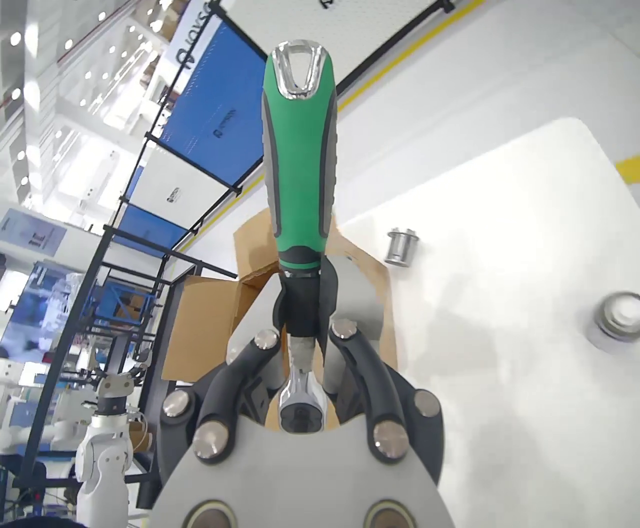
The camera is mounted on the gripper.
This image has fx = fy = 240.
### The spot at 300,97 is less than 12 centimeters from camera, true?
Yes.

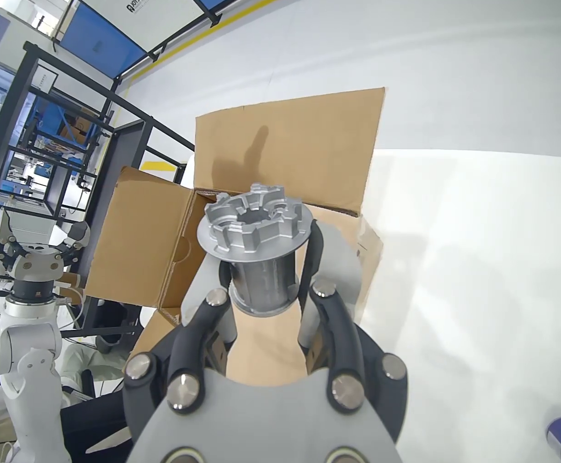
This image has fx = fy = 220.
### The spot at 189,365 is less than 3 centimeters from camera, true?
No.

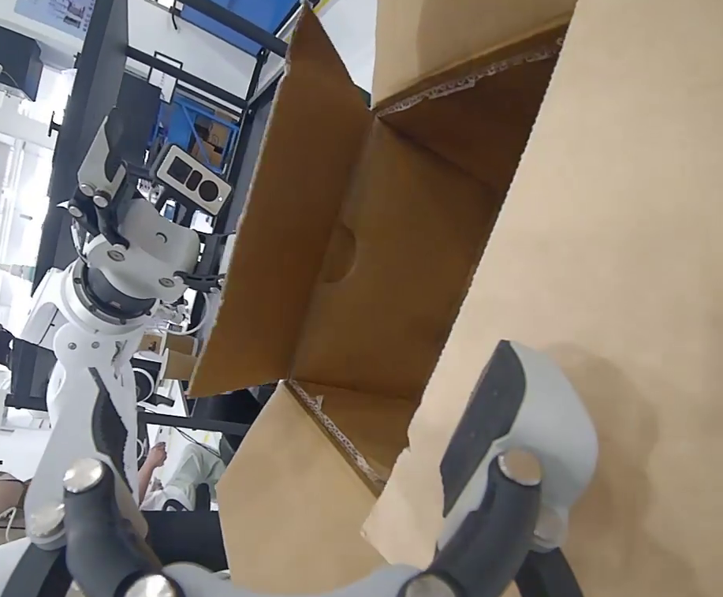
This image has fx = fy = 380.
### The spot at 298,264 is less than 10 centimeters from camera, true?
No.

